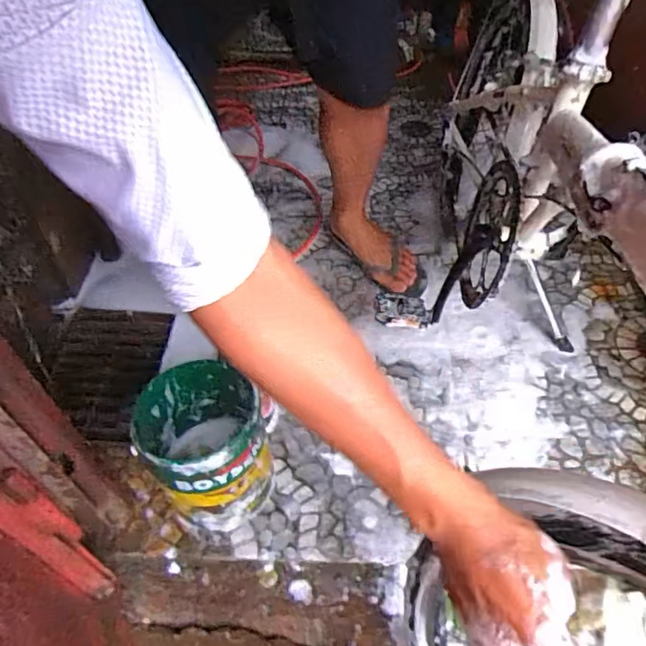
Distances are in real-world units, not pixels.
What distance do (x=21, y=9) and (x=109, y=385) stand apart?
3.182 ft

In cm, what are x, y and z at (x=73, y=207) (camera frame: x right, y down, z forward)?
(-53.6, -24.8, 112.3)

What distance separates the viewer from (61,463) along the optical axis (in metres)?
0.614

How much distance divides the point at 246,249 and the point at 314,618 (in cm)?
59.6

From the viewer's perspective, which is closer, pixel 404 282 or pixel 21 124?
pixel 21 124

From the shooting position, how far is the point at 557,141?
691 mm

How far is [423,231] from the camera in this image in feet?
4.073

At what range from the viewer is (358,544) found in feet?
2.443

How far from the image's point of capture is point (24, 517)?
0.481m

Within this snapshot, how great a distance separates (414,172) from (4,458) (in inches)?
42.50

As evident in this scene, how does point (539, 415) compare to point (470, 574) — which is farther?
point (539, 415)

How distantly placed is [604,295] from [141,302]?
3.244ft

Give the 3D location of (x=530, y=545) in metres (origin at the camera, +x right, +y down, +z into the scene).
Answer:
(0.143, 0.152, 0.358)

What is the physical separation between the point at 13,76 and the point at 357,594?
0.726m

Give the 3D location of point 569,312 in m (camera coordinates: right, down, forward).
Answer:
(0.494, -0.021, 1.046)

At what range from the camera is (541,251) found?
0.772 m

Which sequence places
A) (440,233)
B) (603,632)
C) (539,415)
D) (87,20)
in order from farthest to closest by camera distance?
(440,233)
(539,415)
(603,632)
(87,20)

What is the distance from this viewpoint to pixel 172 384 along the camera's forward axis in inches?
29.48

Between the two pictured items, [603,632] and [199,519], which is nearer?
[603,632]

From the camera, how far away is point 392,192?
1302 mm

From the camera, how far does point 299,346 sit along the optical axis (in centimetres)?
34.6

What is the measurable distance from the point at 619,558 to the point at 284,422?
0.580 m

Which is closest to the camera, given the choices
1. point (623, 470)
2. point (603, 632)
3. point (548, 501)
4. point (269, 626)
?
point (603, 632)
